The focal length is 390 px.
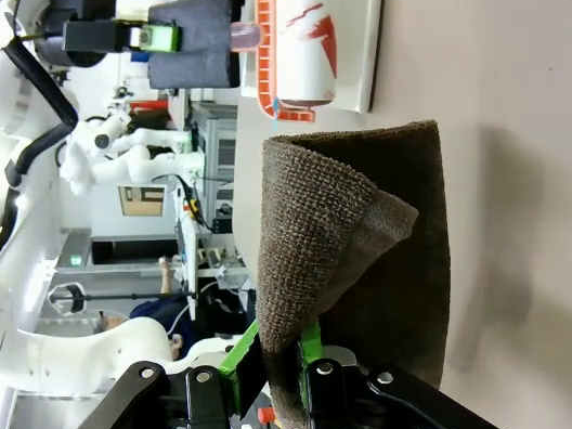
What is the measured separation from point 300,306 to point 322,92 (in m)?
0.200

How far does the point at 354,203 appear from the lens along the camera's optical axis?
0.366ft

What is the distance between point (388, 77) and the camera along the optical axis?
283 millimetres

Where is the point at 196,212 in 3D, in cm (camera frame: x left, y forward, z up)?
(49.5, 215.2, 0.8)

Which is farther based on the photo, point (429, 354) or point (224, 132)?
point (224, 132)

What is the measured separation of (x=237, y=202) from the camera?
76.6cm

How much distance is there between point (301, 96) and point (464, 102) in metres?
0.116

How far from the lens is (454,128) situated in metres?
0.222

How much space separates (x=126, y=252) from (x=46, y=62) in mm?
5304

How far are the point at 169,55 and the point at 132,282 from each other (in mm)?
4534

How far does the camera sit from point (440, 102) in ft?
0.763

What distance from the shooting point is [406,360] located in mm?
151

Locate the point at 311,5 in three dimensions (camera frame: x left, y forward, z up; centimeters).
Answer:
(-1.9, 25.5, 14.9)

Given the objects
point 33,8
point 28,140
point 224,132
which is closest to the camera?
point 33,8

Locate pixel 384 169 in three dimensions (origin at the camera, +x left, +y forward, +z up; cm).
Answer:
(-3.7, 14.4, 1.7)

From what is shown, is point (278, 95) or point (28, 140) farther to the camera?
point (28, 140)

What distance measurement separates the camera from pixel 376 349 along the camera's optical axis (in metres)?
0.146

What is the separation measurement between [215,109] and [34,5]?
2015 mm

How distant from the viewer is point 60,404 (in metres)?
2.863

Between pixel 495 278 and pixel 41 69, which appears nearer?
pixel 495 278

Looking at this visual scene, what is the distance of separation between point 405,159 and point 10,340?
2.380 feet

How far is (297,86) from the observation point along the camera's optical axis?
0.274 m

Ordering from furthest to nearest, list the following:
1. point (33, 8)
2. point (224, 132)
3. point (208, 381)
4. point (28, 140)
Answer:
point (224, 132), point (28, 140), point (33, 8), point (208, 381)
